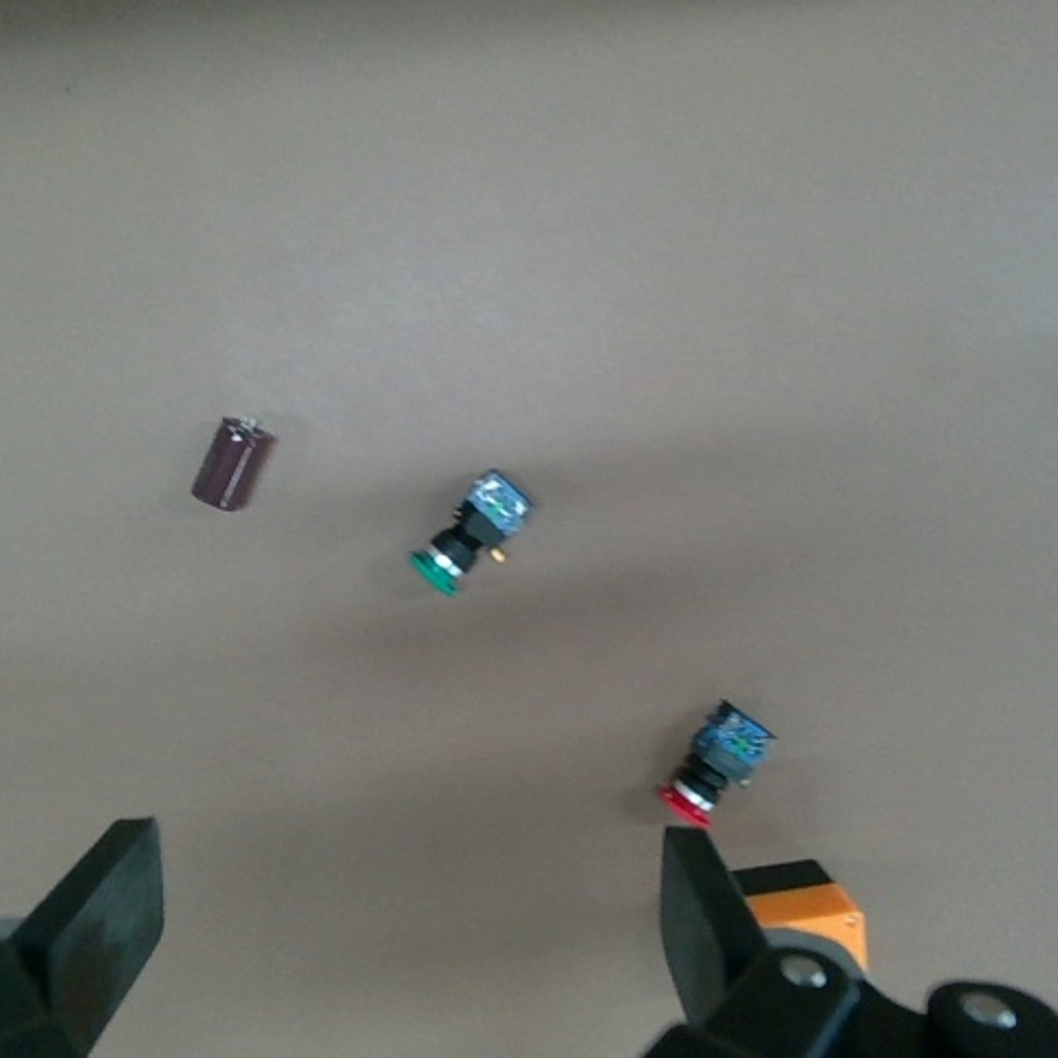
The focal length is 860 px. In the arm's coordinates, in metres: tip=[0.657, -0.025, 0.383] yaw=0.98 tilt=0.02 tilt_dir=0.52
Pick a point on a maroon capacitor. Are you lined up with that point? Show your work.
Maroon capacitor: at (241, 446)
Spot straight below the gripper: (439, 557)
Error right in the picture ≈ -0.116 m
Error up in the picture ≈ 0.068 m
Picture right, in the arm's axes = (cos(yaw), sin(yaw)) = (cos(0.98), sin(0.98)) = (0.557, 0.830)
Picture up, in the arm's axes = (-sin(yaw), cos(yaw)) = (-0.830, 0.557)
Move = error right × picture right + error up × picture up = -0.116 × (0.557, 0.830) + 0.068 × (-0.830, 0.557) = (-0.121, -0.058) m
Target = tip + move = (0.657, -0.025) + (-0.121, -0.058) = (0.536, -0.083) m
Length of the move = √((-0.121)² + (-0.058)²) = 0.134 m
Lined up (within 0.02 m)? 0.134 ≥ 0.02, so no
